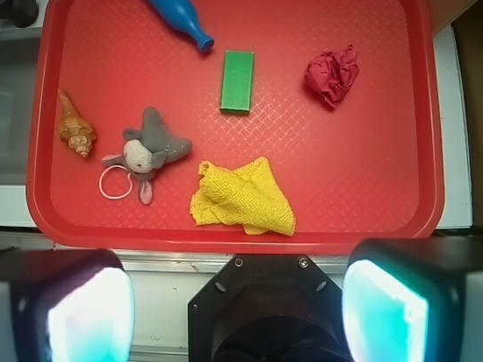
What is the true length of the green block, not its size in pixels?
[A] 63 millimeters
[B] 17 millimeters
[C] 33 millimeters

[A] 63 millimeters

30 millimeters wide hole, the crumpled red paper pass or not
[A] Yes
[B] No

[B] No

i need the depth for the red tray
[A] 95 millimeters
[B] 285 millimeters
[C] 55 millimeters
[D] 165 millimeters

[B] 285 millimeters

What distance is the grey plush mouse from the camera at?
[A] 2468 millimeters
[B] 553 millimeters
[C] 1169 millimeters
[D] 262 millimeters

[D] 262 millimeters

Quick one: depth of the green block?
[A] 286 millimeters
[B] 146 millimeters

[A] 286 millimeters

